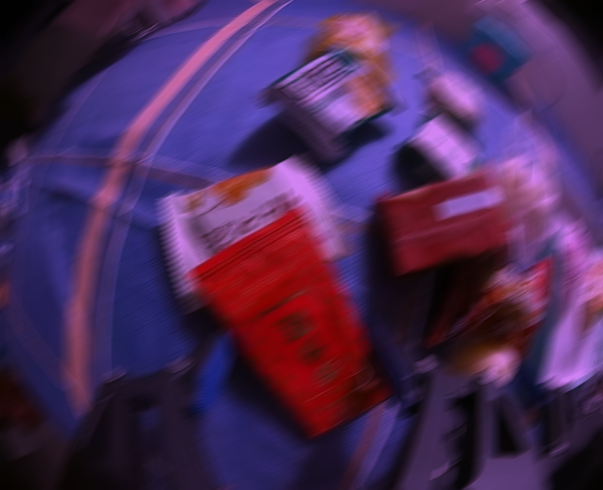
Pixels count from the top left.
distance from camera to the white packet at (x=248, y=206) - 0.110 m.
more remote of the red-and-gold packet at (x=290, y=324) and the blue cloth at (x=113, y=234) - The blue cloth.
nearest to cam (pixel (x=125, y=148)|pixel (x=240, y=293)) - Pixel (x=240, y=293).
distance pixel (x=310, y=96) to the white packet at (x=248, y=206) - 0.072 m.
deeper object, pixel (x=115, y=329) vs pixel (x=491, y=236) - Pixel (x=115, y=329).
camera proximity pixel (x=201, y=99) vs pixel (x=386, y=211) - Pixel (x=386, y=211).
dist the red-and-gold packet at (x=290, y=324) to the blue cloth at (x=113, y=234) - 0.138 m.
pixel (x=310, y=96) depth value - 0.107 m.
